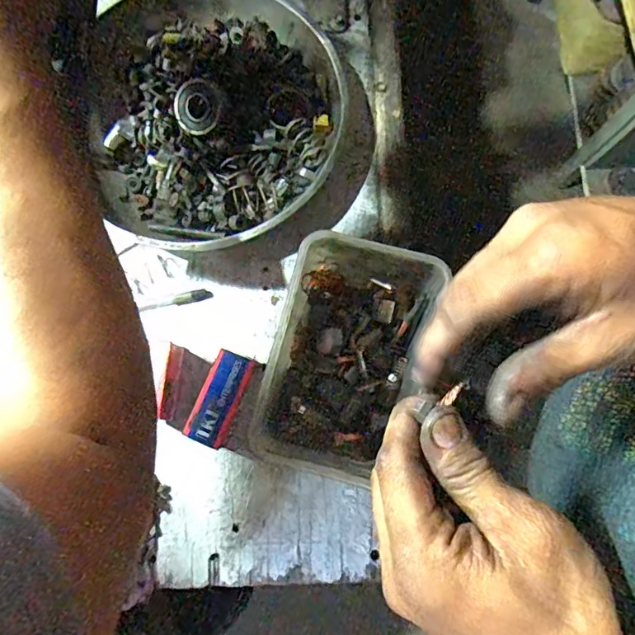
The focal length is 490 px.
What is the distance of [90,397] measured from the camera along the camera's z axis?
225 mm

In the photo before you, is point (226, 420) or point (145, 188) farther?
point (145, 188)

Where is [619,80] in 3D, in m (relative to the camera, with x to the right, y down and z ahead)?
(0.739, -0.580, 1.199)

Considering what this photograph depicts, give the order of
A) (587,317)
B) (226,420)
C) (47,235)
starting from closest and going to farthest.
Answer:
(587,317) < (47,235) < (226,420)

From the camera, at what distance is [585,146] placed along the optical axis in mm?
1238

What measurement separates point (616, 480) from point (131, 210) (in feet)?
1.362

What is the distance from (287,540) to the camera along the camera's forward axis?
1.327 feet

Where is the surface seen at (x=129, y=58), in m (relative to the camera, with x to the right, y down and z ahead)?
(-0.175, -0.241, 0.455)

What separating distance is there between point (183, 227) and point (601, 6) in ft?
4.512

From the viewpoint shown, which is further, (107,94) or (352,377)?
(107,94)

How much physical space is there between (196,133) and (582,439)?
389mm

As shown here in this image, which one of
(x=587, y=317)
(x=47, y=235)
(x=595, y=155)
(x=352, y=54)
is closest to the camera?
(x=587, y=317)

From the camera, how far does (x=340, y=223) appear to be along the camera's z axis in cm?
45.8

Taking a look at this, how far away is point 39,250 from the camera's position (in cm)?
22.7

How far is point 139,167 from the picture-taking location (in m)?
0.450

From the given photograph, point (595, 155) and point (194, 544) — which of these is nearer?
point (194, 544)

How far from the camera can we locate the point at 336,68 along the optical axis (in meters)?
0.419

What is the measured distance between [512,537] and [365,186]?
33.6cm

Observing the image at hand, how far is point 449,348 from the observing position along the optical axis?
0.215 meters

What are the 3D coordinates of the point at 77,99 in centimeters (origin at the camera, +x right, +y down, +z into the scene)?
(-21.8, -19.8, 44.6)

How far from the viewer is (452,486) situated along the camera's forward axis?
0.215 m

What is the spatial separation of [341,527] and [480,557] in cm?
22.8

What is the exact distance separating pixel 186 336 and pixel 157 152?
17.0cm
